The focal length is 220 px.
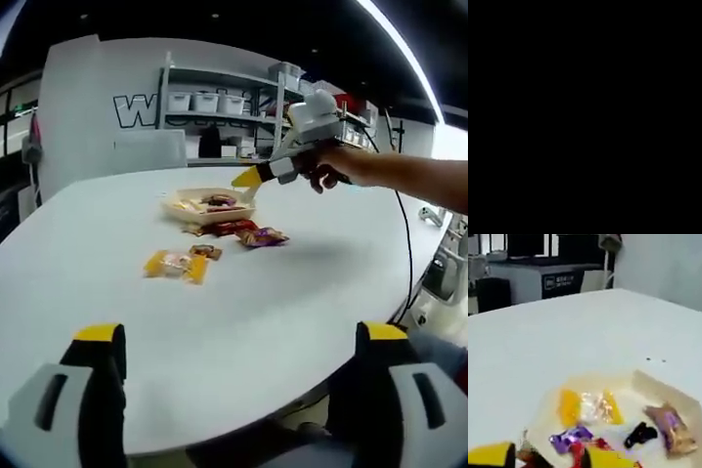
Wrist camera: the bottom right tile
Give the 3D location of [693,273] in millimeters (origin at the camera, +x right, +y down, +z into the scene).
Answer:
(1227, -827, 2045)

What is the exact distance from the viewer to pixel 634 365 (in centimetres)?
39.8

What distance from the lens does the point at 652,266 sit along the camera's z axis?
224.6 cm

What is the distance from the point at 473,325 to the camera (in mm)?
508

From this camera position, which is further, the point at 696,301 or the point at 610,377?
the point at 696,301

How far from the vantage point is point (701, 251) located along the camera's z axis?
191.7 centimetres

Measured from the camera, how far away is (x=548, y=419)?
234 millimetres

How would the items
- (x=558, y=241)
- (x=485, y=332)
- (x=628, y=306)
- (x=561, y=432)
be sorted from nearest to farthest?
(x=561, y=432), (x=485, y=332), (x=628, y=306), (x=558, y=241)

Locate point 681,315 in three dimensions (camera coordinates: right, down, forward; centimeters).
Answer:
(36.9, -13.1, 75.2)

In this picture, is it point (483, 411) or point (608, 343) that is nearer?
point (483, 411)

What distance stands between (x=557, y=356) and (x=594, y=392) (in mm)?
155

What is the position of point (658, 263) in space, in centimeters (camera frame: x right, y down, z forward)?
(86.9, -97.5, 220.0)

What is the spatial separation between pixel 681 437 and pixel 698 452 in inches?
1.17

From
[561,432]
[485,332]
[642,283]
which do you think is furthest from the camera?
[642,283]

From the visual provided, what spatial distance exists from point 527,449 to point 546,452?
0.04 m

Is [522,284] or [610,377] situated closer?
[610,377]

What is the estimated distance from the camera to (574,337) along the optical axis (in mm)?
484

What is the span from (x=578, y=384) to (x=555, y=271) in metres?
2.02

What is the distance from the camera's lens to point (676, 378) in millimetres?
367

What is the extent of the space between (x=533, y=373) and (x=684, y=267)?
2.32 m

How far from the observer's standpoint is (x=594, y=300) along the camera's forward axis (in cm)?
79.7

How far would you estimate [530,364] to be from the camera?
36.8cm

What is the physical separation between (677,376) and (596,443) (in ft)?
0.77
